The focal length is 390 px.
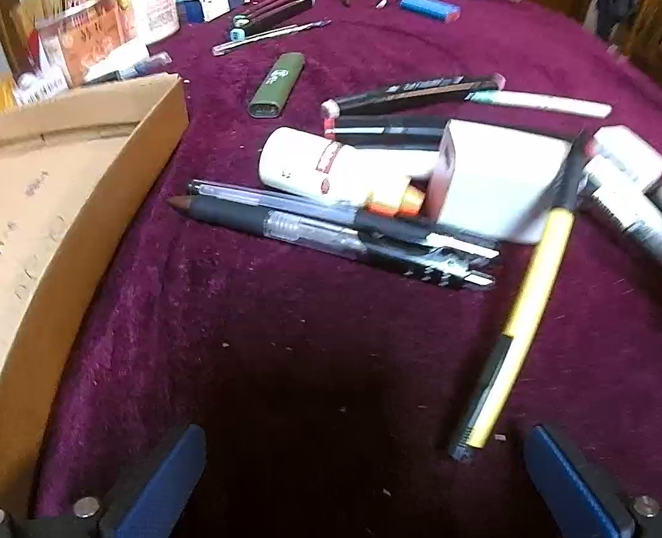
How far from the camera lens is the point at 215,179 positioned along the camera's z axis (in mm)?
184

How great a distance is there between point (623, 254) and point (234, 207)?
194 millimetres

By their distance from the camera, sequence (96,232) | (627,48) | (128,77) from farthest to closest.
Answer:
1. (627,48)
2. (128,77)
3. (96,232)

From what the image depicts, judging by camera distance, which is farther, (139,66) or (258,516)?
(139,66)

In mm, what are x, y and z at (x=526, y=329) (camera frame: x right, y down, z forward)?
(62, 18, 111)

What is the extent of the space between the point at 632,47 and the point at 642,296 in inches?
136.40

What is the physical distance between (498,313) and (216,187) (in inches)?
5.24

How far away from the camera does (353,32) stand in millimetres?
324

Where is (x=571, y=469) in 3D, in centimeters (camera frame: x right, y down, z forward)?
(6.0, 4.9, 7.3)

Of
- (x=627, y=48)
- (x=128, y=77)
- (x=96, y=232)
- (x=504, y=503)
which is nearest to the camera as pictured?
(x=504, y=503)

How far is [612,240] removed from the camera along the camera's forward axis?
6.53 inches

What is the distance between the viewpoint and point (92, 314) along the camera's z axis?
0.136 meters

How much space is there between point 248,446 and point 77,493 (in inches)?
2.65

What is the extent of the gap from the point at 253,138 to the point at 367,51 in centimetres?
15.9

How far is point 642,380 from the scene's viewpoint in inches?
4.64

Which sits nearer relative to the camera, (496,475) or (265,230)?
(496,475)

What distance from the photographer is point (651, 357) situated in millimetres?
124

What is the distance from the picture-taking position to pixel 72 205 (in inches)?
6.82

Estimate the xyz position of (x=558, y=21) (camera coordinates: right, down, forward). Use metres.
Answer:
(0.378, -0.451, 0.483)

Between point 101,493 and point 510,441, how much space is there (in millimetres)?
140

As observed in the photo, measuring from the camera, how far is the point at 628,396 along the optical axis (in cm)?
11.4

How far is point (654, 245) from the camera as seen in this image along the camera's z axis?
0.149 metres

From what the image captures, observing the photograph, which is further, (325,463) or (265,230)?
(265,230)
